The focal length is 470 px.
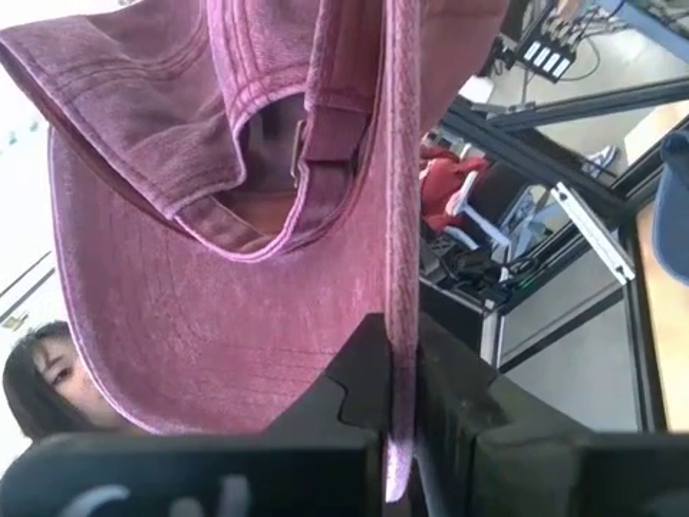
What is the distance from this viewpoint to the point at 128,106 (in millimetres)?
171

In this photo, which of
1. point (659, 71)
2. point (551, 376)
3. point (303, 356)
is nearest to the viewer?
point (303, 356)

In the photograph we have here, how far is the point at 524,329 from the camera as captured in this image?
0.746m

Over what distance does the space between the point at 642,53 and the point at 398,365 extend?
224.1 cm

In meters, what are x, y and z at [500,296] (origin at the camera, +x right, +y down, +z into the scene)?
(0.286, 0.070, 0.835)

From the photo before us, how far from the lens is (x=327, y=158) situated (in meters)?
0.148

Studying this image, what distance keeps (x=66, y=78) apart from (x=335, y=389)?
0.528 feet

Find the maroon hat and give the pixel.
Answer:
(396,323)

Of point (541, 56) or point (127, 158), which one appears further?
point (541, 56)

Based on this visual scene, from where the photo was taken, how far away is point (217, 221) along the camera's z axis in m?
0.171

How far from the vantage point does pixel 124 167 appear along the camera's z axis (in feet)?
0.544

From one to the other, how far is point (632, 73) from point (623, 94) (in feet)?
5.591

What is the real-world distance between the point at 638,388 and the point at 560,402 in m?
0.127

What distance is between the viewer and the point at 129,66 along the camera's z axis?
175mm

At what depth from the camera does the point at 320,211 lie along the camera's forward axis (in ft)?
0.493

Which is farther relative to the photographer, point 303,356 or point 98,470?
point 303,356

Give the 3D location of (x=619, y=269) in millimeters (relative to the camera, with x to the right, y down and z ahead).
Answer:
(344, 13, 563)

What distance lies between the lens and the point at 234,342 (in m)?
0.175
